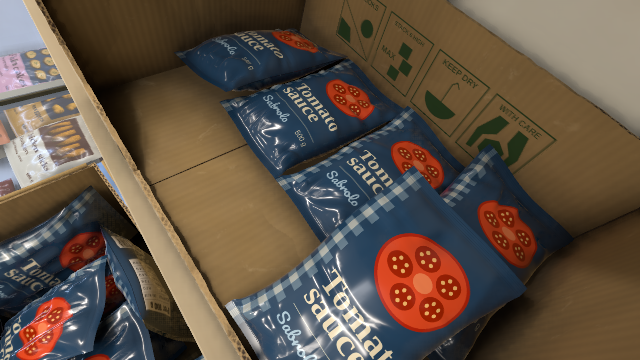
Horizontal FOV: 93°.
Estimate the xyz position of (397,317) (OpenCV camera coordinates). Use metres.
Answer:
(0.052, 0.092, 0.204)

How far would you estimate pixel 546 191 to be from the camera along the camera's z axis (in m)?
0.304

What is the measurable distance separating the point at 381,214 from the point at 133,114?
0.301 metres

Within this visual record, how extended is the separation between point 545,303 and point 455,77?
0.746 feet

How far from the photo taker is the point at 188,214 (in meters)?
0.294

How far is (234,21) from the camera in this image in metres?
0.404

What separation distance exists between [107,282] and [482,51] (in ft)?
1.873

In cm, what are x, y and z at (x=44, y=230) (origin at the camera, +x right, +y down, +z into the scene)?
(-35.7, 6.5, 39.3)

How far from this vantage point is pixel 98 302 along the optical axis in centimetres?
36.9

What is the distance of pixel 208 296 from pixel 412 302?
16.3 cm

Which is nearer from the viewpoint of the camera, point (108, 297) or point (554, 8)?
point (554, 8)

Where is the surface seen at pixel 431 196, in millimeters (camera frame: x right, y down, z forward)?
(92, 14, 251)

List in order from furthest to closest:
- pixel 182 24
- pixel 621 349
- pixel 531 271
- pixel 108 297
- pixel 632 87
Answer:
pixel 108 297
pixel 182 24
pixel 531 271
pixel 632 87
pixel 621 349

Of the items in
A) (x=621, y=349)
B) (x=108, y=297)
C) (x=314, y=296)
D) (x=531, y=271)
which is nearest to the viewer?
(x=621, y=349)

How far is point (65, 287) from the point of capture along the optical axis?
0.383 metres

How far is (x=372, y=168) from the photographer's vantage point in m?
0.308

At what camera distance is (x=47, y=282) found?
1.368 ft

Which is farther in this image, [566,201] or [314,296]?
[566,201]

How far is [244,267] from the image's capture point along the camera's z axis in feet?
0.908

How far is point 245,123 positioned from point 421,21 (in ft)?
0.731

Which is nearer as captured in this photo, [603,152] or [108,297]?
[603,152]

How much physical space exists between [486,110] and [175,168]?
0.330 metres

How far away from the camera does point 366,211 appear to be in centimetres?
23.8
